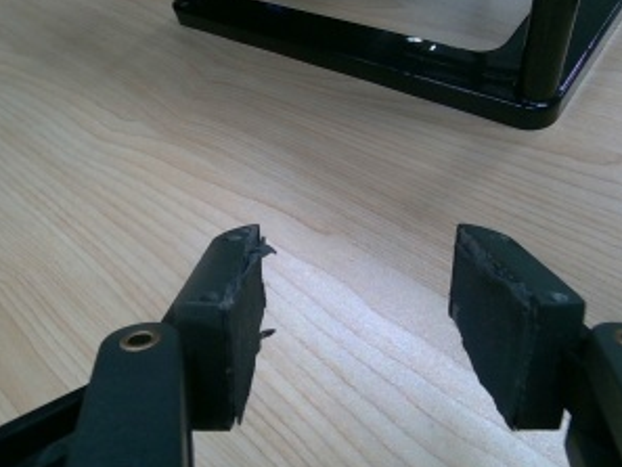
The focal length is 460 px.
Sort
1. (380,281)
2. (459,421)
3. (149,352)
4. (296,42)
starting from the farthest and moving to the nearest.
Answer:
1. (296,42)
2. (380,281)
3. (459,421)
4. (149,352)

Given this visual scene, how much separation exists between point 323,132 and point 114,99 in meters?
0.154

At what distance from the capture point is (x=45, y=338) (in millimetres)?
209

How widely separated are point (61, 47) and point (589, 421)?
1.352 feet

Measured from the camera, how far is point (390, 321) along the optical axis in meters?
0.174

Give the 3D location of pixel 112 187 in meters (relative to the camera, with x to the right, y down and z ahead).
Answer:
(-0.110, -0.025, 0.253)

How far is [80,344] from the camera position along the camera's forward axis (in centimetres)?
20.2

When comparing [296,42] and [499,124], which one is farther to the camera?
[296,42]

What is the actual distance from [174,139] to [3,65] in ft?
0.680

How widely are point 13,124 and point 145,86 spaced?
0.098m

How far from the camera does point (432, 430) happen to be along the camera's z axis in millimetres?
150

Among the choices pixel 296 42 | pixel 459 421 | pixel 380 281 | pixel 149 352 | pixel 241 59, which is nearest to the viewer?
pixel 149 352

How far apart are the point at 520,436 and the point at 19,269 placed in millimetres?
241

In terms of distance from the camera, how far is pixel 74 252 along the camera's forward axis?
0.233m

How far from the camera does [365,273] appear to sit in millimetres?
187

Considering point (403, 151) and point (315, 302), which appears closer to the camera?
point (315, 302)

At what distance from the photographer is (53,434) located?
0.205ft

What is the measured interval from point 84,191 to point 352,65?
0.541 feet

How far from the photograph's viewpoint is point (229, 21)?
298mm

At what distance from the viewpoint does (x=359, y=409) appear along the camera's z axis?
6.26 inches

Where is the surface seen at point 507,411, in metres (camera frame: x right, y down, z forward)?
(0.034, 0.031, 0.077)

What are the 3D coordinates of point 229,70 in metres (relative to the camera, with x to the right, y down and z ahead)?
(-0.051, -0.103, 0.288)

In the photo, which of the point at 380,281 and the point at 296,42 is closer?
the point at 380,281
